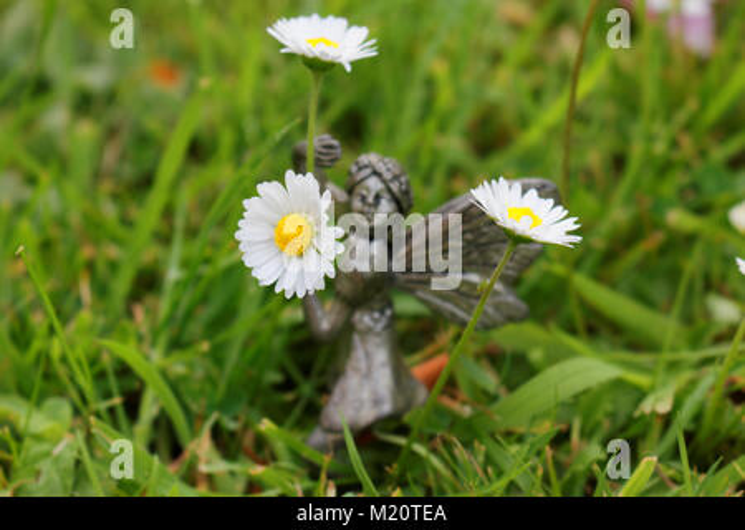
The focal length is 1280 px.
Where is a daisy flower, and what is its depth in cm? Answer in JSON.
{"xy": [290, 236], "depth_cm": 22.1}
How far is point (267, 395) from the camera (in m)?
0.28
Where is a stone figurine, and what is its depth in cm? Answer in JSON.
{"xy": [373, 300], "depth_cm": 25.2}
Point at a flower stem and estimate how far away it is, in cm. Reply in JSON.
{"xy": [454, 355], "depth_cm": 23.3}
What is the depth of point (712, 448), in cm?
26.0
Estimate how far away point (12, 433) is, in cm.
26.5
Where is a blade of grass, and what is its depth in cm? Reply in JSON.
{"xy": [154, 386], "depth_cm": 25.6}
